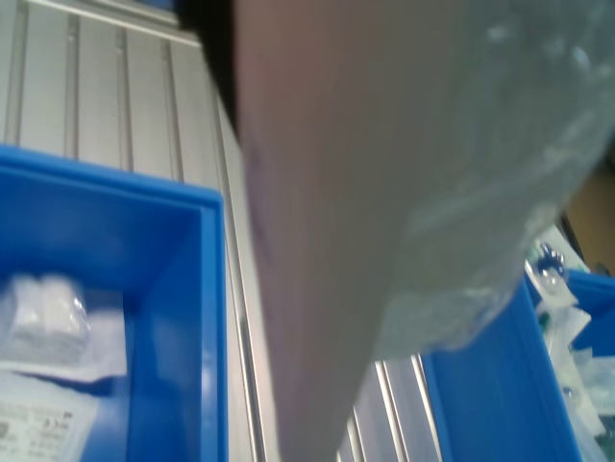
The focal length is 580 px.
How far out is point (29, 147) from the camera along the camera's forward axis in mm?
420

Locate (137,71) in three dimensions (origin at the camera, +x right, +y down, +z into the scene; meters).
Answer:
(-0.146, -0.131, 0.506)

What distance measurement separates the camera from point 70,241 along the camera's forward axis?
326mm

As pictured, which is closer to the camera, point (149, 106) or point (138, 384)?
point (138, 384)

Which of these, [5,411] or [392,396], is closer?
[5,411]

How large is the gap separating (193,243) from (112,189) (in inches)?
1.99

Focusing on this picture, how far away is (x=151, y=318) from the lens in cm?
36.3

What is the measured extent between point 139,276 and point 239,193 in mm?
149

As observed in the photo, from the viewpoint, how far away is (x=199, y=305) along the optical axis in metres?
0.289

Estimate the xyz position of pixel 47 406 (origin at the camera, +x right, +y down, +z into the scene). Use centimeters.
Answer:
(-13.7, 9.6, 31.2)

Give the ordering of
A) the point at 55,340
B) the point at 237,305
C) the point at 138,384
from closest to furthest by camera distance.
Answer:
the point at 55,340, the point at 138,384, the point at 237,305

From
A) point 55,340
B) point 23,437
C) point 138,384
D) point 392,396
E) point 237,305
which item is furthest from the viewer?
point 392,396

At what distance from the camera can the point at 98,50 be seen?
49.6 centimetres

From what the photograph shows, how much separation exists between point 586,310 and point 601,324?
0.076ft

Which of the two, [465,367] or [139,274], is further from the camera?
[465,367]

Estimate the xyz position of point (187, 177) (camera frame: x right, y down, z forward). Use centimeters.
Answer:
(-9.8, -3.9, 47.8)

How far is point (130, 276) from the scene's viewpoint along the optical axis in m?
0.368

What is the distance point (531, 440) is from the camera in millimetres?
400

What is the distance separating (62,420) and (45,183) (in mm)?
127

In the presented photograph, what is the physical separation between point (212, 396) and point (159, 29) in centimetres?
39.1

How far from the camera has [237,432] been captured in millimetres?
394

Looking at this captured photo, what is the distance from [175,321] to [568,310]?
0.305 meters

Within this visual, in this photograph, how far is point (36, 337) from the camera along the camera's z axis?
31.9 centimetres
